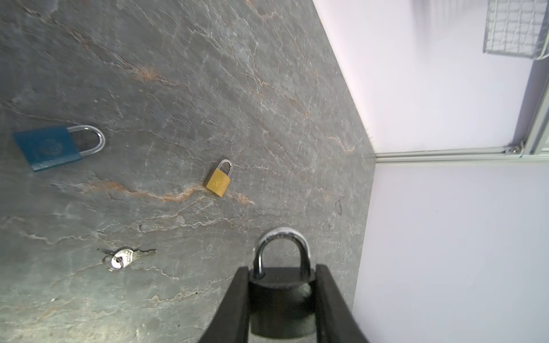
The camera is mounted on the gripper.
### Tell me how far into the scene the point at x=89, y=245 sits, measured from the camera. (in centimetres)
15.2 centimetres from the camera.

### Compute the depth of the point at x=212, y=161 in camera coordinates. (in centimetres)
Somewhere near 23.1 centimetres.

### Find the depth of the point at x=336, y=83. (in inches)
The camera is 19.2 inches from the point at x=336, y=83.

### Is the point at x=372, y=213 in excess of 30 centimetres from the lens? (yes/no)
yes

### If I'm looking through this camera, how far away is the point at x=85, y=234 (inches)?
Approximately 5.9 inches.

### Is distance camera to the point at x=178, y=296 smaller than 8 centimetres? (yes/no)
no

